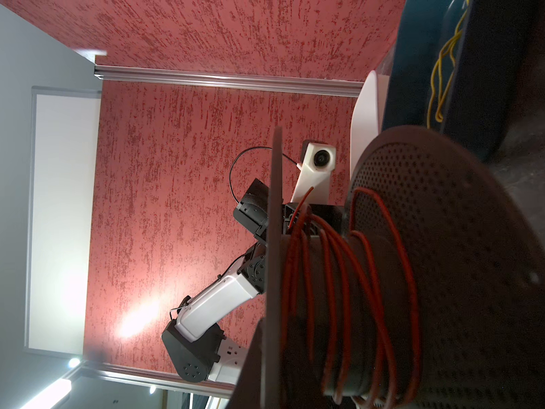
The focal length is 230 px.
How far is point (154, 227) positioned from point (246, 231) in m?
0.341

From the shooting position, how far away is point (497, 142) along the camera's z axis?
0.762 feet

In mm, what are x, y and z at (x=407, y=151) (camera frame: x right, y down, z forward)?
(63, -23, 107)

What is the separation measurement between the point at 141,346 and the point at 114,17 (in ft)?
3.194

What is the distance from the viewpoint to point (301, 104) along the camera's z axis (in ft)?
2.621

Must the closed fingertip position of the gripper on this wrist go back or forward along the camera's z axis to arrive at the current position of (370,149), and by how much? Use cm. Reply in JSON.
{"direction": "forward", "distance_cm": 5.0}

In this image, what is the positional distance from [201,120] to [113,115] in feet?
1.074

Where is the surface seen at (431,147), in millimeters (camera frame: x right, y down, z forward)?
(64, -22, 92)

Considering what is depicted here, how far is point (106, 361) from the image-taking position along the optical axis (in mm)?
876

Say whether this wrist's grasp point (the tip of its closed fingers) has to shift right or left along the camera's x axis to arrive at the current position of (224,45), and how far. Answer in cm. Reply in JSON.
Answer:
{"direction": "left", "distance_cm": 13.0}

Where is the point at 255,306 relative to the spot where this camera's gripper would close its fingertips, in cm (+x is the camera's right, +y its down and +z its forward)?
(-5.8, 29.1, 73.2)

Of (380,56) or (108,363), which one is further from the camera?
(108,363)

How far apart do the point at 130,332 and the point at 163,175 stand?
559mm

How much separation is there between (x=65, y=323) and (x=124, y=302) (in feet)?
0.929

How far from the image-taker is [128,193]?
844 mm

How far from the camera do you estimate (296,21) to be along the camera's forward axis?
515 millimetres

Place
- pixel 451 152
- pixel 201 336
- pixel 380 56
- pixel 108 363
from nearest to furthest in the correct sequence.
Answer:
pixel 451 152, pixel 201 336, pixel 380 56, pixel 108 363

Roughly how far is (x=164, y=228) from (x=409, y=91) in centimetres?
81.7

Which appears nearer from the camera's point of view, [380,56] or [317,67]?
[380,56]

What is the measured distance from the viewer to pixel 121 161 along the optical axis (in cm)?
84.1

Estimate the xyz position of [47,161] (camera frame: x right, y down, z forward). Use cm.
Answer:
(-86.0, -15.3, 87.5)

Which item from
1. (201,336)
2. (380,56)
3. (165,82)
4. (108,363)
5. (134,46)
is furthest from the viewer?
(108,363)

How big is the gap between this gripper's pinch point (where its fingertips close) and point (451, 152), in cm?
9.3

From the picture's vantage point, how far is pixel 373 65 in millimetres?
662

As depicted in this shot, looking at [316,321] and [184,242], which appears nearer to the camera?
[316,321]

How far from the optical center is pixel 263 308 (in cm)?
82.5

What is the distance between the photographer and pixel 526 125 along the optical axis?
206mm
